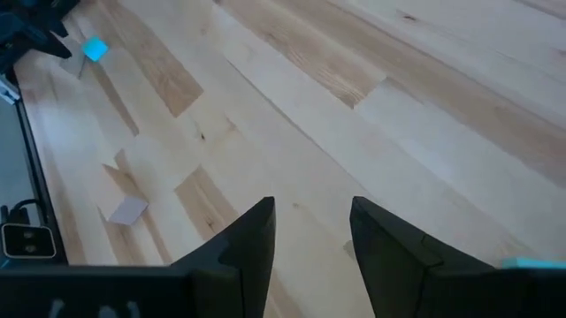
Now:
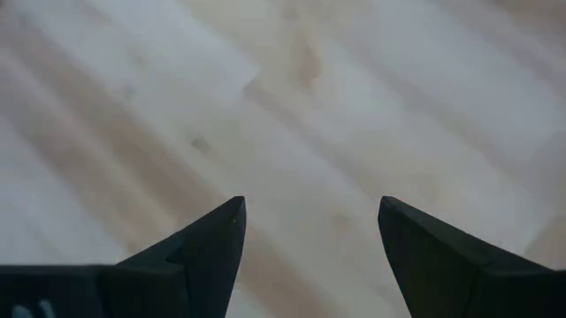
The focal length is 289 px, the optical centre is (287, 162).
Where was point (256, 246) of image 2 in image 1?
[466, 84]
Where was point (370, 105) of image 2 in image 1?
out of view
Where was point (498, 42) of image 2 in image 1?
out of view
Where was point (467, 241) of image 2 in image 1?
on the gripper
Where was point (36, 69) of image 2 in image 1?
out of view
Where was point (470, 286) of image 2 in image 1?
on the gripper
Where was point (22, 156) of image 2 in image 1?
[251, 45]
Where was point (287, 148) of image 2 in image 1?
[496, 13]
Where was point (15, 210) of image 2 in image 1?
[239, 79]
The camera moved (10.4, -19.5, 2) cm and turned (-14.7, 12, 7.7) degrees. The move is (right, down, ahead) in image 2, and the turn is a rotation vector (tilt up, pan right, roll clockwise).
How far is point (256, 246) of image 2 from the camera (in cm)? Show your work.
Match in image 1: (466, 84)
Lens distortion: small
Without the rotation = (466, 84) rotated by (14.7, -12, -7.7) degrees = (389, -11)
Disparity in y = -11 − 246 = -257 px
Pixels from centre = -11 − 162 = -173 px
Depth = (focal length × move down − pixels from centre × move ahead) ÷ disparity = (289 × (-19.5) − (-173) × 2) ÷ (-257) = (-5635.5 − (-346)) ÷ (-257) = -5289.5 ÷ (-257) = 20.6 cm
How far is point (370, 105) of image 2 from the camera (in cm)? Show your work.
Match in image 1: out of view, so can't triangulate
Depth by eye ≈ 19.9 cm
